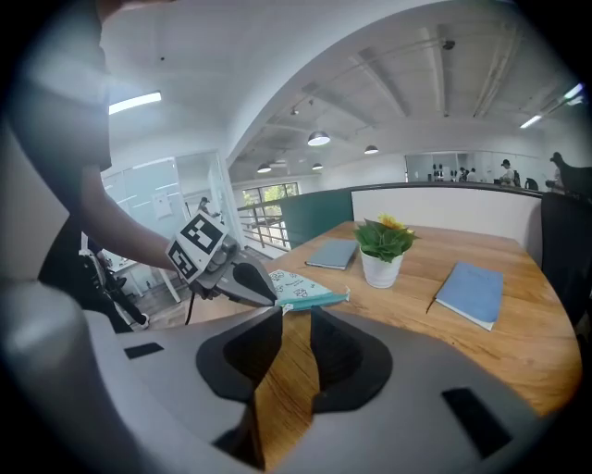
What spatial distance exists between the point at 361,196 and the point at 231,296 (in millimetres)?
879

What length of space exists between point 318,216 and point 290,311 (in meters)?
0.881

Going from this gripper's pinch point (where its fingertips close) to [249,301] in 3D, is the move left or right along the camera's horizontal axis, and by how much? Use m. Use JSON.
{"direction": "left", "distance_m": 0.071}

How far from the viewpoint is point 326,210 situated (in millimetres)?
1043

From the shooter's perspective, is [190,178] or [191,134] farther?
[190,178]

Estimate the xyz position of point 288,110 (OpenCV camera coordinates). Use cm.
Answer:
(-21.8, -294.2, 261.6)

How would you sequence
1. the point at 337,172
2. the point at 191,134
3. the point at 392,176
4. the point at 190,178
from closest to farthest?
the point at 191,134
the point at 190,178
the point at 392,176
the point at 337,172

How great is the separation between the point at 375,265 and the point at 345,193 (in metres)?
0.730

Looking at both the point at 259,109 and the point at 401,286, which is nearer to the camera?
the point at 401,286

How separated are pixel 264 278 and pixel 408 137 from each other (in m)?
5.811

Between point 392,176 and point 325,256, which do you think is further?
point 392,176

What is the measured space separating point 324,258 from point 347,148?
558.7 cm

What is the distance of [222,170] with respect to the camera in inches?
102.07

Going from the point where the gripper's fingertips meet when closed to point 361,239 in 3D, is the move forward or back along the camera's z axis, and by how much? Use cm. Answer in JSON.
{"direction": "forward", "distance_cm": 22.0}

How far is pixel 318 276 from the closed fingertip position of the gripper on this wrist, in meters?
0.338

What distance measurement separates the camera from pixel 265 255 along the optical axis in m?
2.495

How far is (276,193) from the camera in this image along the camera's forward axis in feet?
15.979

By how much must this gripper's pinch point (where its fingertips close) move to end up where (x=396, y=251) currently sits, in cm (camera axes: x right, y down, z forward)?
(19.7, -2.5, 13.1)

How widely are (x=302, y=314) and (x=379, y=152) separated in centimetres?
563.2

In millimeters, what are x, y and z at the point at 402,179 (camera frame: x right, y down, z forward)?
(3681, -2016, 4025)

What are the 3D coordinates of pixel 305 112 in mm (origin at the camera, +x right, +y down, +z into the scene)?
(204, -3084, 2805)

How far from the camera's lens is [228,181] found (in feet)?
8.913

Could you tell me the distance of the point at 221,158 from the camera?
2.523 m

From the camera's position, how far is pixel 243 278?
10.00 inches

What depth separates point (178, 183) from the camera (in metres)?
2.166

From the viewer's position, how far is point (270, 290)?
0.786 feet

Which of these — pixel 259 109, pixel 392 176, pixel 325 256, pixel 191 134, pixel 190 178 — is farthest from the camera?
pixel 392 176
